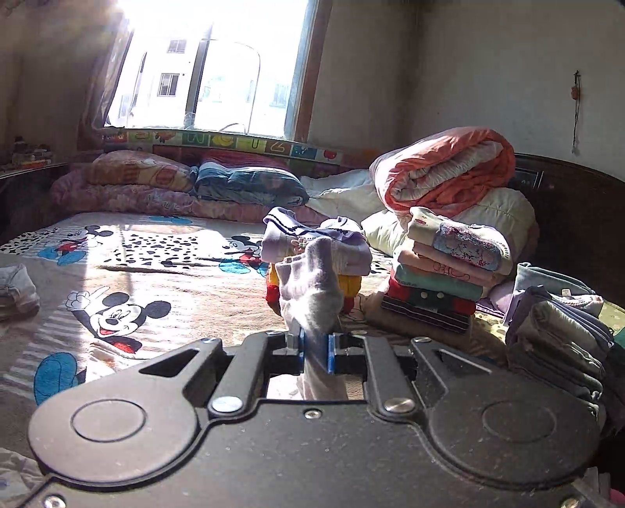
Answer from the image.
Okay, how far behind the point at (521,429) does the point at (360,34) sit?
1579 millimeters
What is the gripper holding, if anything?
A light-coloured sock
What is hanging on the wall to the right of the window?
A thin string-like ornament
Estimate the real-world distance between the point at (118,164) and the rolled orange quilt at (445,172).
1452 millimeters
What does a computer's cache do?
It keeps frequently used data close at hand so it can be accessed faster.
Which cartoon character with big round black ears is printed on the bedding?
Mickey Mouse
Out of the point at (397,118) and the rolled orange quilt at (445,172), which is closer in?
the rolled orange quilt at (445,172)
